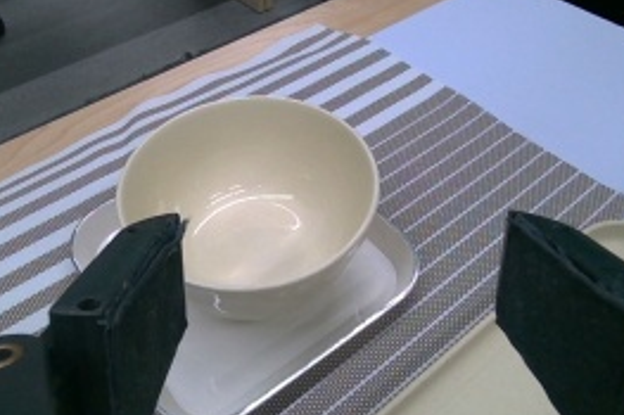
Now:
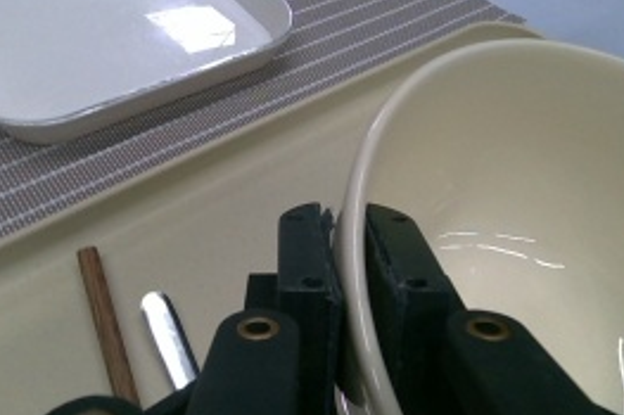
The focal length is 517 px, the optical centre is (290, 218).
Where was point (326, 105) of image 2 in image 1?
[462, 352]
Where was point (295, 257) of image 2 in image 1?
on the gripper
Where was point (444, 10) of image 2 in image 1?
[552, 197]
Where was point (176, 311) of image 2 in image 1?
out of view
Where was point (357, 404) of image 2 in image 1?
on the gripper
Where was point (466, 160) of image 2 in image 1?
out of view
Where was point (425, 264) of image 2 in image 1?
on the gripper
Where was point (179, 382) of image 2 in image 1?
out of view
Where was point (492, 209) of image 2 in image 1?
out of view
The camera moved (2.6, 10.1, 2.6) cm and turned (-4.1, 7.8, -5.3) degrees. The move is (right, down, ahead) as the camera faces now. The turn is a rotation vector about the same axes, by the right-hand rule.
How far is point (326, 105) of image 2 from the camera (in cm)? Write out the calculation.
Same point in image 1: (462, 352)
Lens distortion: small
Without the rotation = (462, 352) rotated by (4.1, -7.8, 5.3) degrees = (374, 321)
Shift in y = 321 − 105 = 216 px
Pixels from centre = 321 − 218 = 103 px
Depth = (focal length × move down − pixels from centre × move ahead) / shift = (517 × 10.1 − 103 × 2.6) / 216 = (5221.7 − 267.8) / 216 = 4953.9 / 216 = 22.9 cm
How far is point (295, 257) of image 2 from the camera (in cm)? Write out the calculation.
Same point in image 1: it moves with the camera, so can't triangulate
Estimated depth ≈ 8.4 cm
